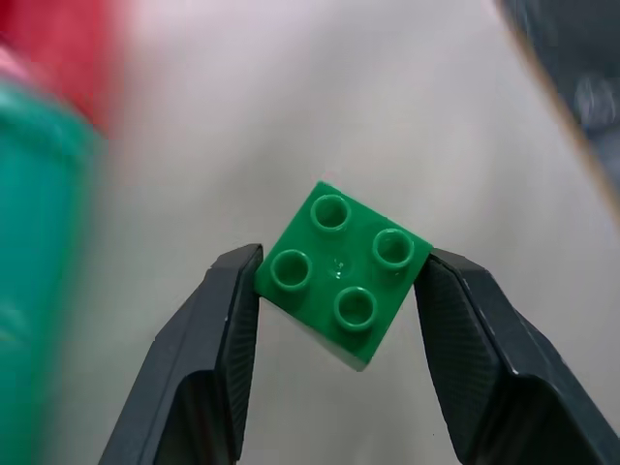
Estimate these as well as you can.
- Compared to 1.6 centimeters, is the green studded block near 344,275 wider? (yes/no)
- yes
- Can you tell how far the green studded block near 344,275 is from the camera?
- It's 8.7 centimeters away.
